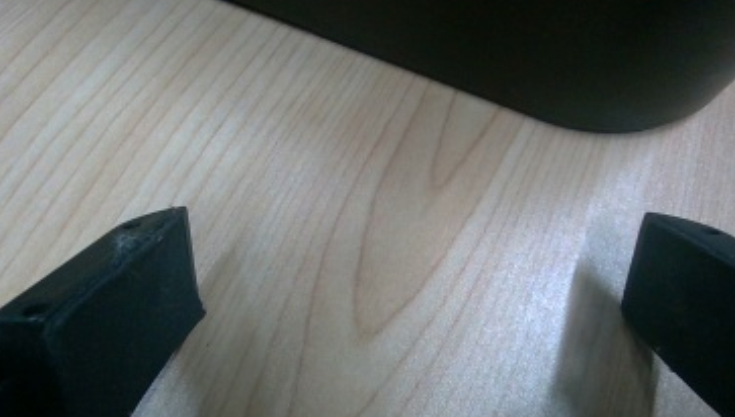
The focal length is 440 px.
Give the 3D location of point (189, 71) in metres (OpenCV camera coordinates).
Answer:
(-0.050, -0.038, 0.123)

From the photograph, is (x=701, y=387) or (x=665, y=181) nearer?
(x=701, y=387)

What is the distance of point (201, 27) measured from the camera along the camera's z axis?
0.130m

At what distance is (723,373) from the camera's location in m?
0.064

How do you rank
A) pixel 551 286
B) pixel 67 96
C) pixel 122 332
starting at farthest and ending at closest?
pixel 67 96, pixel 551 286, pixel 122 332

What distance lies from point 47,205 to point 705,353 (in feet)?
0.448

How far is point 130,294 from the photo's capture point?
0.214 ft

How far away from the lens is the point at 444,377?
0.088 m

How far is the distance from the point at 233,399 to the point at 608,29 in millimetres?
102

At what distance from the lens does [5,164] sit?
0.360ft

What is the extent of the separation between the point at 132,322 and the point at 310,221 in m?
0.046

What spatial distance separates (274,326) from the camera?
93 mm

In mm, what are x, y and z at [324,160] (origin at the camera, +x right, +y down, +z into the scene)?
(-11, -12, 110)

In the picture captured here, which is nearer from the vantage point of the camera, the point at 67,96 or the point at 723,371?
the point at 723,371

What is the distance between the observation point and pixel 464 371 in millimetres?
89

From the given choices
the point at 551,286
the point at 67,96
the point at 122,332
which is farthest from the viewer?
the point at 67,96

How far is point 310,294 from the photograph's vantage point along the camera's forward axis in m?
0.096

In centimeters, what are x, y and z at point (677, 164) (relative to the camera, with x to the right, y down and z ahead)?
(7.8, -1.1, 11.0)

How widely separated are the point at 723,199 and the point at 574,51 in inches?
2.17

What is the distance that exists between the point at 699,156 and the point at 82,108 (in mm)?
161

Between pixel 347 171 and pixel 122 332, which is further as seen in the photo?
pixel 347 171

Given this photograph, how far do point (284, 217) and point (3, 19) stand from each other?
4.36 inches

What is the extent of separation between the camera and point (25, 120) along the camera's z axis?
0.379 ft
